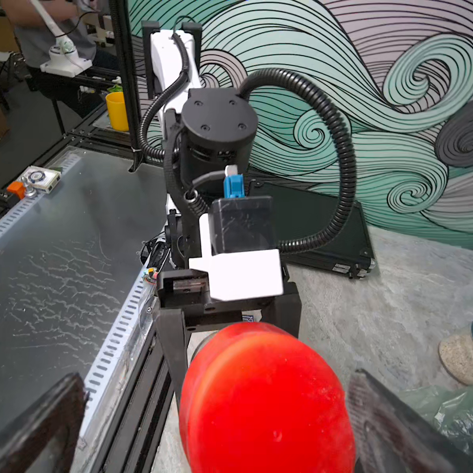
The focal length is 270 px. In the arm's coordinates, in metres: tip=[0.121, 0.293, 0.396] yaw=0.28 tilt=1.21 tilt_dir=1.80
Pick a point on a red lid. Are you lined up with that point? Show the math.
Red lid: at (265, 393)
Going straight down, the gripper lands at: (212, 385)
Offset right in the image ≈ 0.019 m
Offset up in the image ≈ -0.002 m
Image right, in the arm's axes = (cos(yaw), sin(yaw)) = (cos(0.28), sin(0.28)) = (0.961, 0.276)
Image up, in the arm's axes = (-sin(yaw), cos(yaw)) = (-0.276, 0.961)
Move = offset right * image right + offset up * image up = 0.019 * (0.961, 0.276) + (-0.002) * (-0.276, 0.961) = (0.019, 0.003) m
New position = tip + move = (0.121, 0.293) + (0.019, 0.003) = (0.140, 0.296) m
Distance to move = sqrt(0.019^2 + 0.003^2) = 0.019 m
Lined up (within 0.02 m)? 0.019 < 0.02, so yes
